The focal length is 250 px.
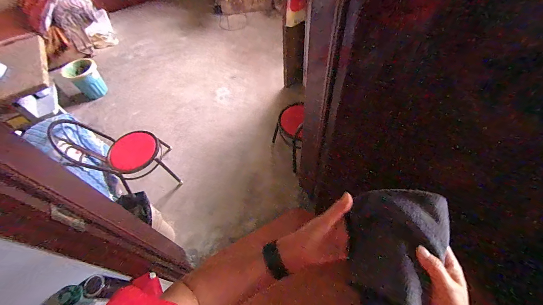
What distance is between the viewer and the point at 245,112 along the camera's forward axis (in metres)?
2.260

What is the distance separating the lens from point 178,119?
89.41 inches

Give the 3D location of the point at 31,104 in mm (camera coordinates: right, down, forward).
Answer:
(-1840, -368, 1932)

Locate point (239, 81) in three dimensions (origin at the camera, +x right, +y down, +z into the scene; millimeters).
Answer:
(-303, -673, 2375)

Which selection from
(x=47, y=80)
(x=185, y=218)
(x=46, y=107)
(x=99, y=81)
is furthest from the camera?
(x=99, y=81)

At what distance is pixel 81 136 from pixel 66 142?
0.141 metres

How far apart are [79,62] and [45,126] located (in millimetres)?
1187

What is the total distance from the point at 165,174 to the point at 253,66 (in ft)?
4.299

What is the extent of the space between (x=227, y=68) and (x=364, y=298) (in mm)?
2415

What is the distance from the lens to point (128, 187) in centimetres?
160.2

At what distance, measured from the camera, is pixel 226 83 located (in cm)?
239.5

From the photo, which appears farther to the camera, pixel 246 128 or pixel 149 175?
pixel 246 128

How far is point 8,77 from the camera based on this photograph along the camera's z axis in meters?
1.755

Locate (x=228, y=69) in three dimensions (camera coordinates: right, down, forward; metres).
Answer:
(-0.418, -0.818, 2.471)

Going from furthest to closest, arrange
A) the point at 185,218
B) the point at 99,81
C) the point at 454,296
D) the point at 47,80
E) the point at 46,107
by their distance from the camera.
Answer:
1. the point at 99,81
2. the point at 46,107
3. the point at 47,80
4. the point at 185,218
5. the point at 454,296

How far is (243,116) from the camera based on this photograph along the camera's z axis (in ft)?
7.352

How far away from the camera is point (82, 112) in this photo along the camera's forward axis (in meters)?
2.199

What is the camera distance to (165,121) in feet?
7.343

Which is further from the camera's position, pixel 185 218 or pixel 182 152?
pixel 182 152

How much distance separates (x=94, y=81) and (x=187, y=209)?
1593mm

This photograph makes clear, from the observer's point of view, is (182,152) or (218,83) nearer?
(182,152)

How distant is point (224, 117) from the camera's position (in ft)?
7.472

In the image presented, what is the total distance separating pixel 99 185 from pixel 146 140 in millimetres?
359
